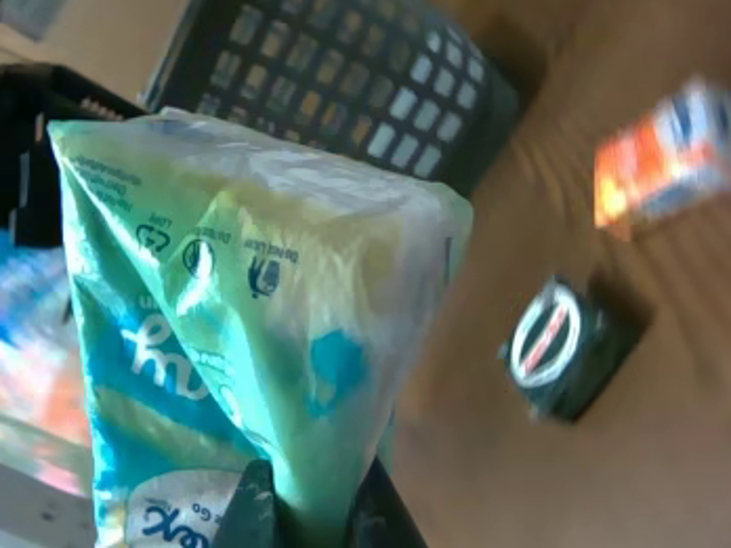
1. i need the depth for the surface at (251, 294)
About 79 millimetres from the camera.
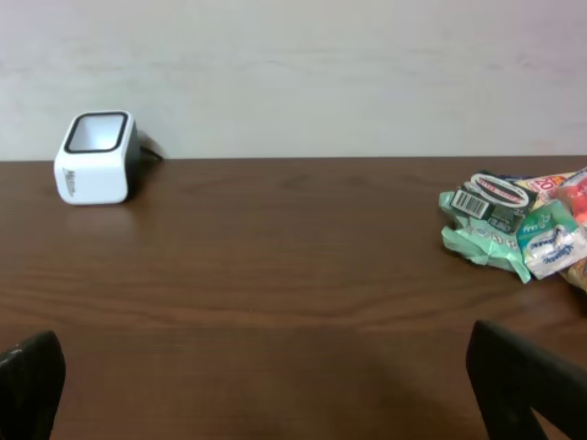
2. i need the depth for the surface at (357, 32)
About 535 millimetres from the camera.
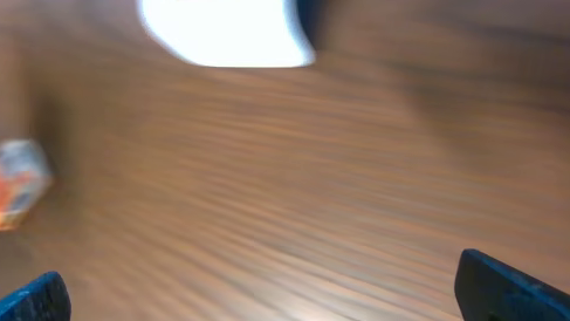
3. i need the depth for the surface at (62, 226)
About 323 millimetres from the camera.
